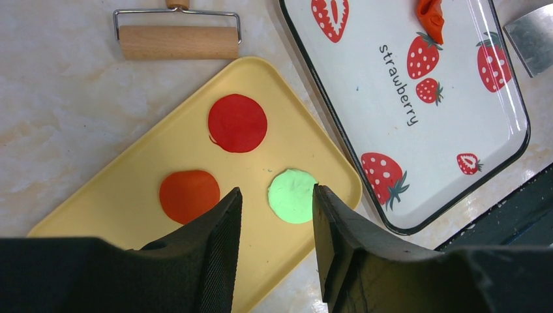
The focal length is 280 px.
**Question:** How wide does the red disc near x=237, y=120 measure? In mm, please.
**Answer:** roughly 62 mm

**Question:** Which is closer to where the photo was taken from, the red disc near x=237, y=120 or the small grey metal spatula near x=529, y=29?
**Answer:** That would be the red disc.

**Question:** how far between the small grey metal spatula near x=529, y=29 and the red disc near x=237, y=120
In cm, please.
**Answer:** Estimated: 43.8 cm.

